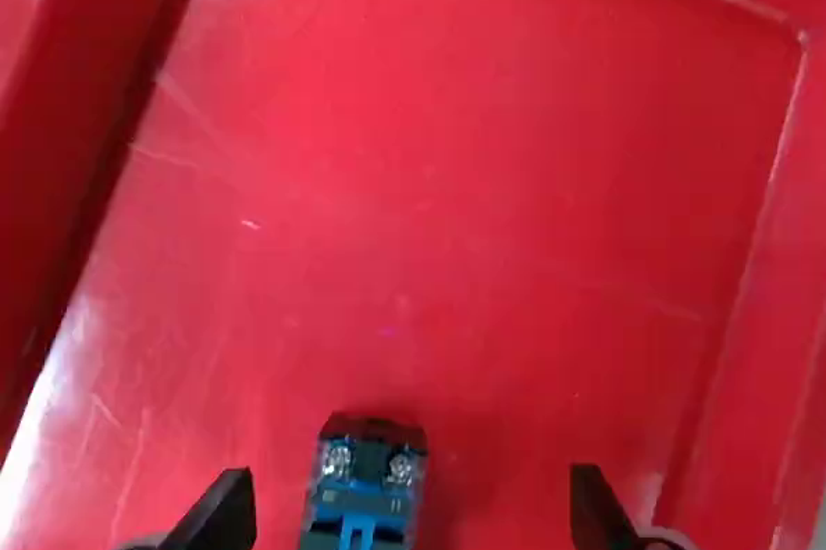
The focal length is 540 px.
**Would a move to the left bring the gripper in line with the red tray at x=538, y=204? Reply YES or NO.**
NO

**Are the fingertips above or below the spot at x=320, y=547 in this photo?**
Above

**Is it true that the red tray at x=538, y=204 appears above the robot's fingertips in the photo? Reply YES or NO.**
YES

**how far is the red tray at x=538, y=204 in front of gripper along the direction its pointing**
Approximately 0.035m

